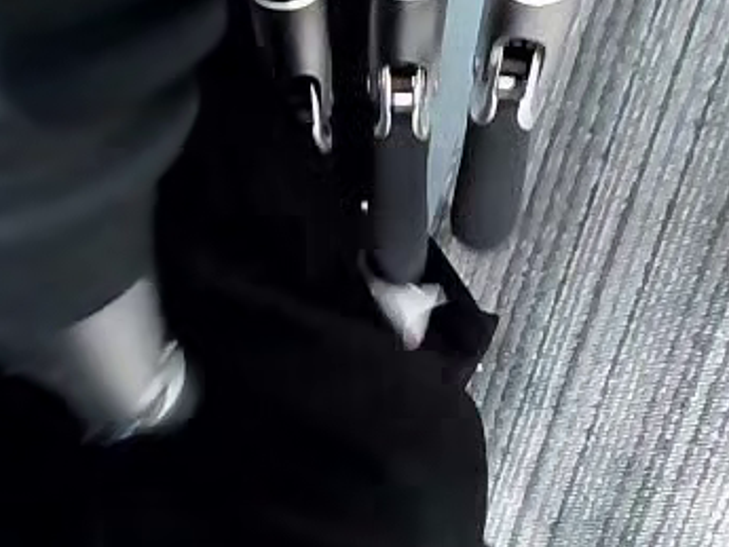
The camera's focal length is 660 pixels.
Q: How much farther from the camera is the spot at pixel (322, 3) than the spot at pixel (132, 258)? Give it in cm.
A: 2.7
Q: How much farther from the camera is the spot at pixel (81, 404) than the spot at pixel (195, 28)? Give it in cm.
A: 2.9
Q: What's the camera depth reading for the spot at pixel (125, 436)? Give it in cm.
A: 10.0
